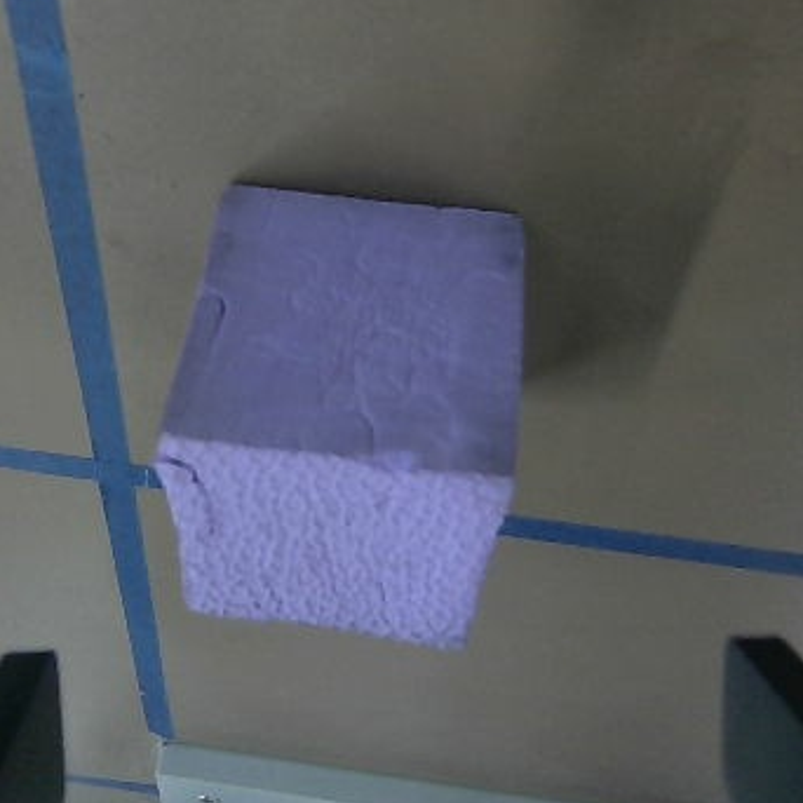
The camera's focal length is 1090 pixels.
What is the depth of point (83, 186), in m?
0.220
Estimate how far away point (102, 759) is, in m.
0.460
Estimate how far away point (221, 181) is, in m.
0.214
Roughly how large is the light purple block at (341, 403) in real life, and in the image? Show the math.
True size ≈ 8.1 cm
Opposite edges: (319, 624), (363, 199)
Apparent size = √((363 - 319)² + (624 - 199)²) = 427 px
